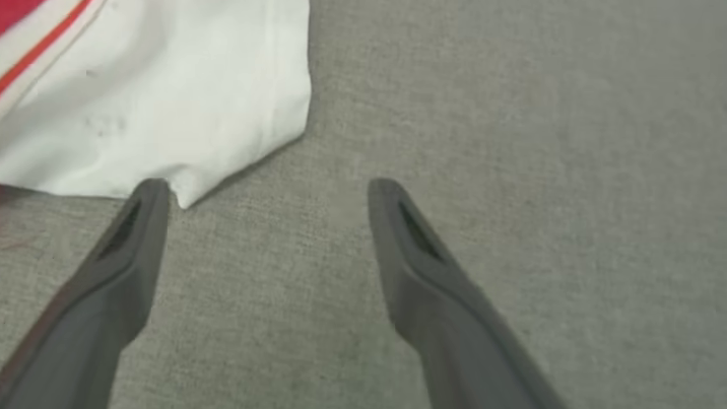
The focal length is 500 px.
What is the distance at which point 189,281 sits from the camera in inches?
6.09

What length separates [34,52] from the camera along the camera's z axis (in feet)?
0.456

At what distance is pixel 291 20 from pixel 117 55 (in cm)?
6.8

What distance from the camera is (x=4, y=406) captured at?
0.055m

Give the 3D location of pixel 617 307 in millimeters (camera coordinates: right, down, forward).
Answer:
(91, 37, 202)

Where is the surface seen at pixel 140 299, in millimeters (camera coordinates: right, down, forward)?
(-38, 17, 81)

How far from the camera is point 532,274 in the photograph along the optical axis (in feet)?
0.641

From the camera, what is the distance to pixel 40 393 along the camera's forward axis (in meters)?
0.058

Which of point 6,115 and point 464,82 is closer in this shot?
point 6,115

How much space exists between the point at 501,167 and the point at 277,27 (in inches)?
4.09

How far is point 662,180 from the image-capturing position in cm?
23.4

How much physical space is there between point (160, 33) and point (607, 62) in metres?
0.208

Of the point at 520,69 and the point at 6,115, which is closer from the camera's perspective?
the point at 6,115

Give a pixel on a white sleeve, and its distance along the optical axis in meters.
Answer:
(162, 89), 0.165 meters

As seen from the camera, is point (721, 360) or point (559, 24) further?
point (559, 24)

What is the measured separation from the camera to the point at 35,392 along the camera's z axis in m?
0.058

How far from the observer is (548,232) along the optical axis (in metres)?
0.204

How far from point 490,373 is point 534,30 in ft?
0.709
